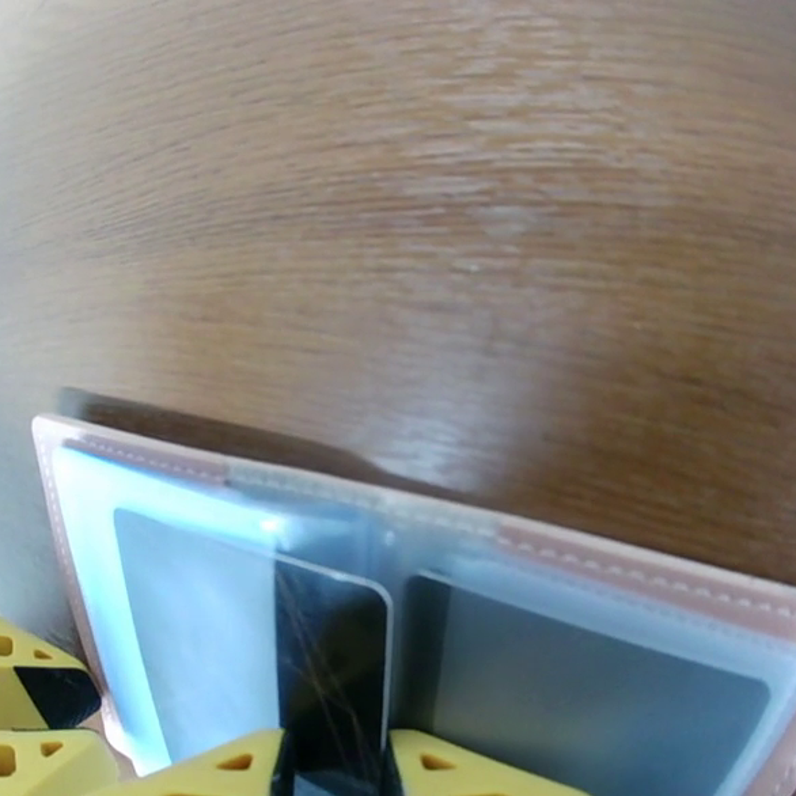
To center the gripper on the card holder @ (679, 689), go left or right? right
